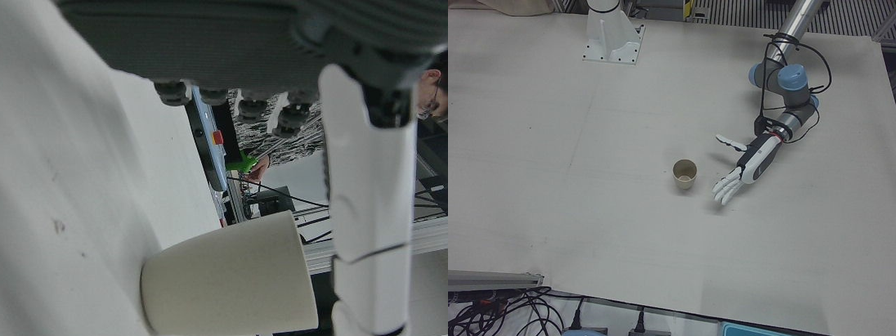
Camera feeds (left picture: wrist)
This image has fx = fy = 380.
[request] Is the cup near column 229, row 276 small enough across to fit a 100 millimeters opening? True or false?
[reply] True
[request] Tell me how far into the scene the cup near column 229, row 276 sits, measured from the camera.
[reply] Approximately 0.220 meters
